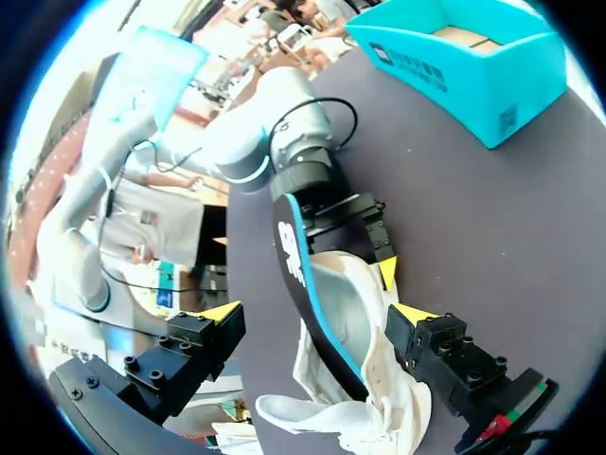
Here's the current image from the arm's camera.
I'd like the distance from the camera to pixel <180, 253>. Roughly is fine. It's 35 inches away.
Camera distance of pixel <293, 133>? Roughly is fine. I'd estimate 9 inches.
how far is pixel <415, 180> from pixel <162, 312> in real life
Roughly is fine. roughly 79 inches
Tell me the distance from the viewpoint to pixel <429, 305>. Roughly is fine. About 7 inches.
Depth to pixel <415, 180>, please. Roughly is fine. Estimated at 9 inches.
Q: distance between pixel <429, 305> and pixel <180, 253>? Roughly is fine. I get 44 inches.
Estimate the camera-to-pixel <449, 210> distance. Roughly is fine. Roughly 8 inches from the viewpoint.
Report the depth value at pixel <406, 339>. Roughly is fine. Looks like 3 inches.
